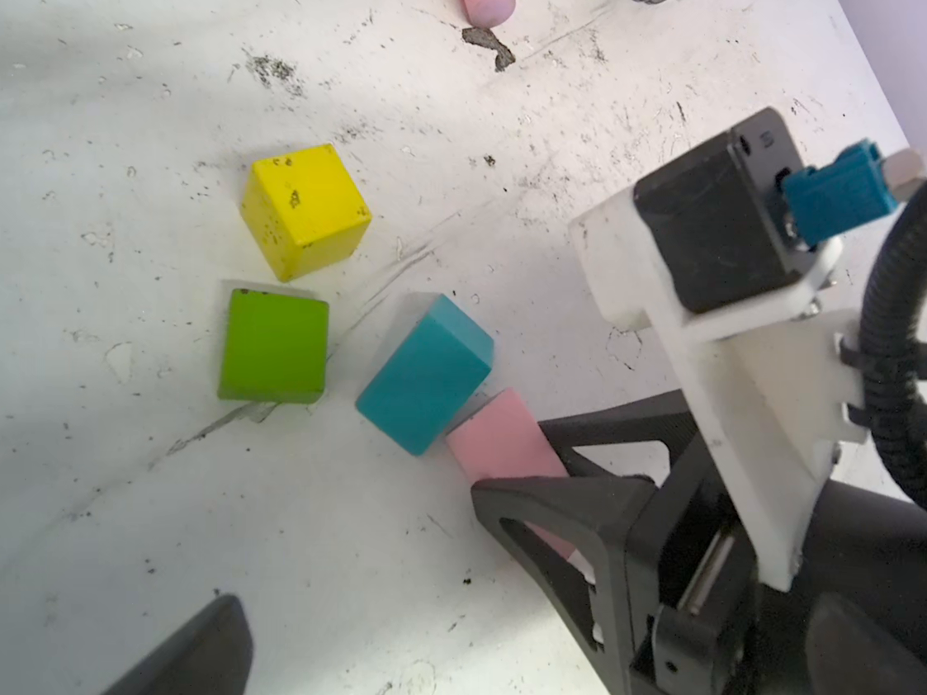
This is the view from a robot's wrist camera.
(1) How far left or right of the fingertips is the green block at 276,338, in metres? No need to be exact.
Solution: 0.08 m to the left, approximately.
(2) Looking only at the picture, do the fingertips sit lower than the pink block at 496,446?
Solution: Yes.
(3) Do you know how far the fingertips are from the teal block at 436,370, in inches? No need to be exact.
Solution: Estimated at 4 in.
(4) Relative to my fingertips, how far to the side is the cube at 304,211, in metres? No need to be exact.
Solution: My estimate is 0.07 m to the left.
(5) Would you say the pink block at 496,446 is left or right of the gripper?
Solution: Easy: left.
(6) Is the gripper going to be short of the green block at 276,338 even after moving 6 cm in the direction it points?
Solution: yes
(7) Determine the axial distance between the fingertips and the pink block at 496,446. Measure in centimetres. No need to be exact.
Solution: 10 cm.
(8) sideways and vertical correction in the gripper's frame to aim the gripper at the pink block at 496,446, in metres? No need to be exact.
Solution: Move the gripper 0.01 m to the left and 0.05 m down.
